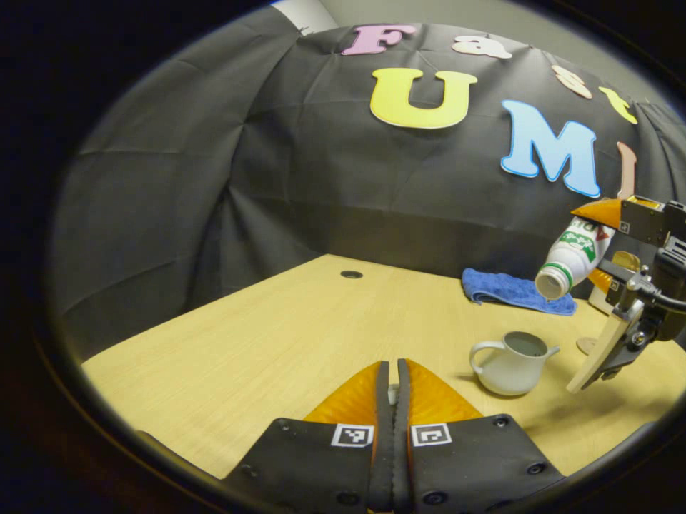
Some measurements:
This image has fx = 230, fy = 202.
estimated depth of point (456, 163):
55 centimeters
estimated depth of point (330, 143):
65 centimeters
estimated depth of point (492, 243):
56 centimeters
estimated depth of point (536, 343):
18 centimeters
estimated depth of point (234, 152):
72 centimeters
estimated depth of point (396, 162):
61 centimeters
